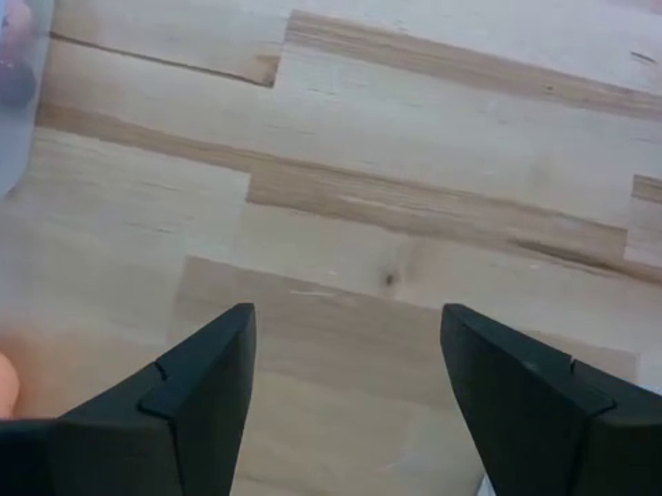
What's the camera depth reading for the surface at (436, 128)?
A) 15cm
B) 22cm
B
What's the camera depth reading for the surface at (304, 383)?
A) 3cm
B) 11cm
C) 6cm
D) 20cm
D
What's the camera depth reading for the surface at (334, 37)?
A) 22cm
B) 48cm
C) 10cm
A
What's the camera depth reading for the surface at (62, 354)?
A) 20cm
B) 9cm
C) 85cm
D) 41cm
A
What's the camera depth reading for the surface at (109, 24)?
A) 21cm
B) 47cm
A
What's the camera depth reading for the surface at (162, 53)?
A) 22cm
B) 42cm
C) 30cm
A
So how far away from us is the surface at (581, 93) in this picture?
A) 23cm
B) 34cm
A
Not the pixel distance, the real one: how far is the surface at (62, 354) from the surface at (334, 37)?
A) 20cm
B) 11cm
A
